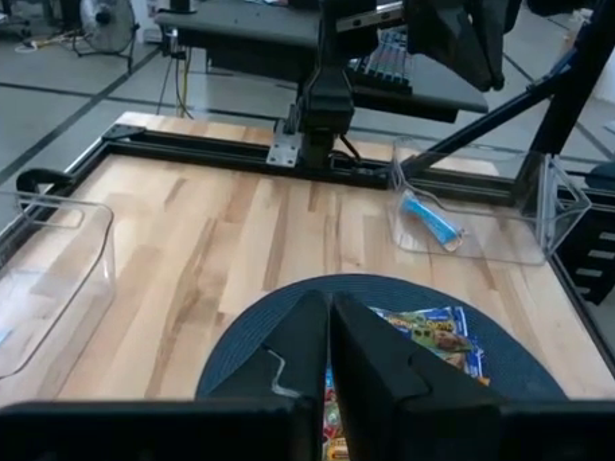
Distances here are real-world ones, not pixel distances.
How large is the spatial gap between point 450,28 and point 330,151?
0.492m

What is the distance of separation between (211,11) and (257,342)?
1044 mm

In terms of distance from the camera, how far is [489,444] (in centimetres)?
3.8

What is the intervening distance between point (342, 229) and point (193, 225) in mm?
223

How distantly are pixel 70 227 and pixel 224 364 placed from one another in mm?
318

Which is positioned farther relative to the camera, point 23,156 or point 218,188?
point 23,156

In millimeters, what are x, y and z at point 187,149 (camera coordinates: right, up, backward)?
(-219, 147, -786)

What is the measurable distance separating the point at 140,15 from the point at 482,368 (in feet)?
12.670

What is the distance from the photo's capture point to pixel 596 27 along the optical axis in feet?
1.981

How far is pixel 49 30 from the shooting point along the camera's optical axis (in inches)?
151.03

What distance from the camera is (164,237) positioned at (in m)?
0.605

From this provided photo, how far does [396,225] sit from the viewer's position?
0.690 metres

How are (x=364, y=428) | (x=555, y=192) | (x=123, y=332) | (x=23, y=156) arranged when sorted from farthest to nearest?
1. (x=23, y=156)
2. (x=555, y=192)
3. (x=123, y=332)
4. (x=364, y=428)

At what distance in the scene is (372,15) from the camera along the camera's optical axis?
32.5cm

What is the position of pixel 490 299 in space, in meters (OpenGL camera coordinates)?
(0.240, -0.090, -0.582)

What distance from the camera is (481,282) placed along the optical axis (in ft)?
1.984

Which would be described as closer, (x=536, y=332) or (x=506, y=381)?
(x=506, y=381)

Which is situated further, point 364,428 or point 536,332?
point 536,332

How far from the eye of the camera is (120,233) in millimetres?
599

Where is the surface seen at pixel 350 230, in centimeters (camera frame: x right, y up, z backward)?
(6.5, 0.0, -66.8)

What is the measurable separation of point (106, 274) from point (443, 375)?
0.532m

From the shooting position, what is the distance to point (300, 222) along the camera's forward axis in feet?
2.195

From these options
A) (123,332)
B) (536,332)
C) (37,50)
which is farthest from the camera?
(37,50)
